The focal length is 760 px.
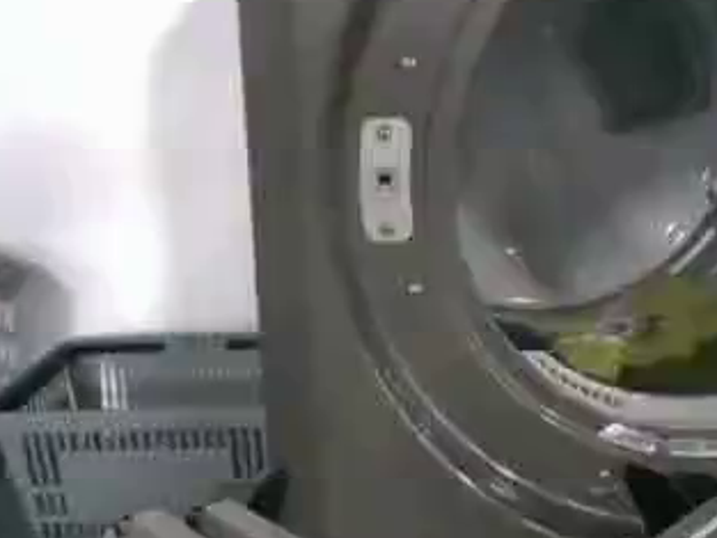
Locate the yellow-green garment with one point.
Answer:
[665, 328]

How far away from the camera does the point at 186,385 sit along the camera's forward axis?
106 millimetres

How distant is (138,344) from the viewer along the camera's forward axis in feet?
0.35

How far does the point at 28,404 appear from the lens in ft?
0.32

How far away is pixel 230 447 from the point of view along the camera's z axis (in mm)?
89

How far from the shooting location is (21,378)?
98 millimetres
